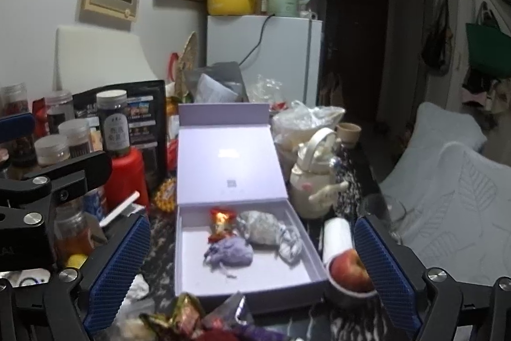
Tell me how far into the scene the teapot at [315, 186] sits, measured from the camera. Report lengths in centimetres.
54.5 centimetres

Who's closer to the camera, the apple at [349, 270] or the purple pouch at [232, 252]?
the apple

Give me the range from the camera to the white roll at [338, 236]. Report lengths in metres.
0.497 metres

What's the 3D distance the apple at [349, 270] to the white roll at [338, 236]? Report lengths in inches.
5.9 inches

